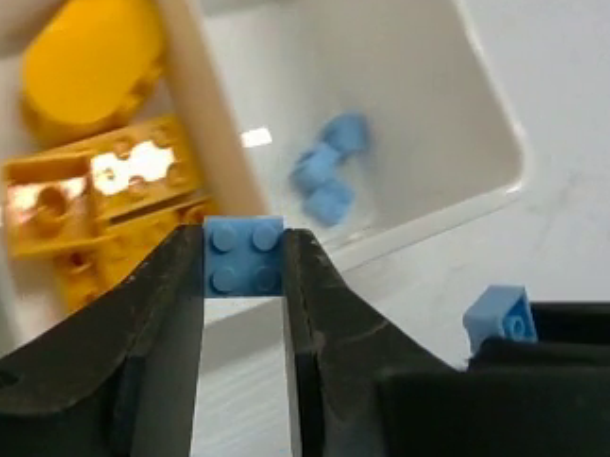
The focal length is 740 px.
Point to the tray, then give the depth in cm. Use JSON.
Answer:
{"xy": [416, 23], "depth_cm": 27.9}

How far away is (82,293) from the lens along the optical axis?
0.26 m

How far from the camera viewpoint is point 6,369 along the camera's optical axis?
0.256 ft

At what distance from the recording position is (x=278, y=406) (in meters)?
0.31

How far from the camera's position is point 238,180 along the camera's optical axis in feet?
0.85

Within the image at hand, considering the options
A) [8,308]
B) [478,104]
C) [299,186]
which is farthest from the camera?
[299,186]

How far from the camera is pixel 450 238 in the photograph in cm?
35.2

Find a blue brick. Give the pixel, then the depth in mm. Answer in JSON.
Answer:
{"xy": [246, 253], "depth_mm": 147}

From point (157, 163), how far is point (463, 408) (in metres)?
0.25

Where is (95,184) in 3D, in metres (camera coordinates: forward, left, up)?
(0.246, 0.071, 0.015)

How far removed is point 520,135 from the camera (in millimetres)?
257

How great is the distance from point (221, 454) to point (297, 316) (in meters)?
0.21

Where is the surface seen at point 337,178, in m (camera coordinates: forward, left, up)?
(0.327, -0.014, 0.023)

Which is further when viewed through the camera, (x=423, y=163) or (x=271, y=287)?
(x=423, y=163)

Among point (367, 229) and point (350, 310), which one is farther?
point (367, 229)

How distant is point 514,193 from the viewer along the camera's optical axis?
0.829ft

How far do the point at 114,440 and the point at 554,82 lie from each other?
14.76 inches

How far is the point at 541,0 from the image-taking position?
404mm

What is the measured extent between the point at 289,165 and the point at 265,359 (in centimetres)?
8.3
